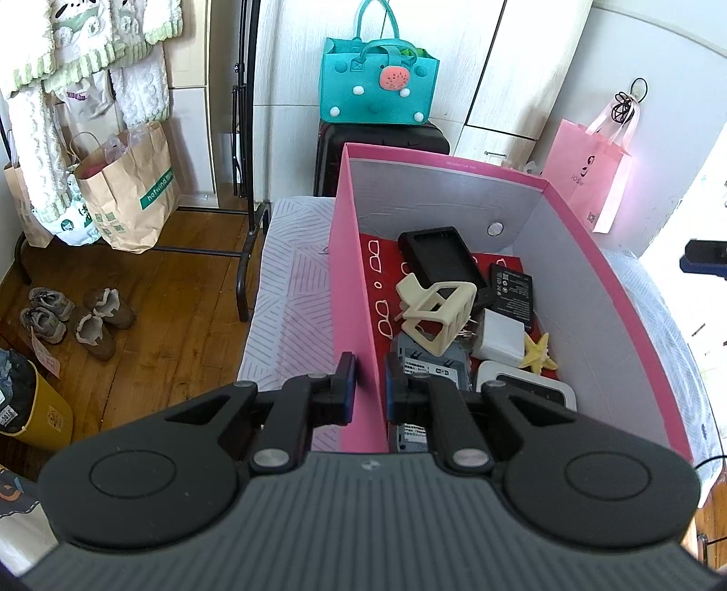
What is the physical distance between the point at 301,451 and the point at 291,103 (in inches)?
41.15

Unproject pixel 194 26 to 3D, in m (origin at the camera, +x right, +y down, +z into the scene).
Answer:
(-0.534, -0.768, 0.708)

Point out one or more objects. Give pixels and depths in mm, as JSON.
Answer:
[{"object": "yellow starfish", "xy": [539, 353], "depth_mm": 269}, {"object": "clothes rack", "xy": [248, 137], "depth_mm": 949}, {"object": "open pink box", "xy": [455, 166], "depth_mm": 281}, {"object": "black battery", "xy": [514, 291], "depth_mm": 312}, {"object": "black suitcase", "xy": [382, 137], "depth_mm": 843}, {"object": "pink paper bag", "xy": [586, 177], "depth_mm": 862}]

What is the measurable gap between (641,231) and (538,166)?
0.558m

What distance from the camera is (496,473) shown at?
57mm

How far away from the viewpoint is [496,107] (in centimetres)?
103.5

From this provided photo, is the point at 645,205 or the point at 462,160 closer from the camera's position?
the point at 462,160

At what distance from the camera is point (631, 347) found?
197mm

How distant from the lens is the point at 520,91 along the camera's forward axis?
3.252 ft

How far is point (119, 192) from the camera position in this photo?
722 mm

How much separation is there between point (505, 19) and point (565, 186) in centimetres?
58.2

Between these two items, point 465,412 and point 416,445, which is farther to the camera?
point 416,445

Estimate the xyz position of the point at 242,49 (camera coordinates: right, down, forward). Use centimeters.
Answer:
(-38.6, -69.5, 80.0)

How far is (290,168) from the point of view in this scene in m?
1.083

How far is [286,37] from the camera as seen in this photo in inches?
29.44

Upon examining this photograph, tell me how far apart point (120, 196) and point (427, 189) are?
86.9 centimetres

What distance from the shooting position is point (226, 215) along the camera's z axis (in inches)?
50.24

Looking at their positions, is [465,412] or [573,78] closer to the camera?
[465,412]
